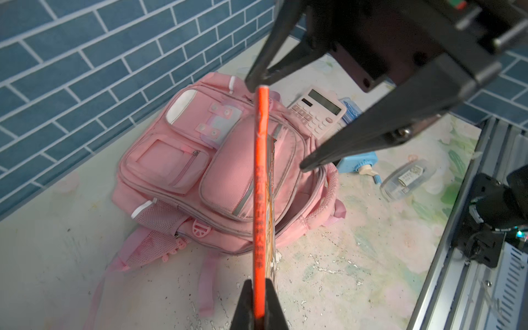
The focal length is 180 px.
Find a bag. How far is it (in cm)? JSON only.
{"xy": [184, 190], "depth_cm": 35.0}
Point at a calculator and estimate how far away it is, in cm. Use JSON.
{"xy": [318, 108], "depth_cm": 48.4}
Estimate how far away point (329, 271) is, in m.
0.346
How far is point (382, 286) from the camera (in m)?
0.336
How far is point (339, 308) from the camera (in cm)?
32.1
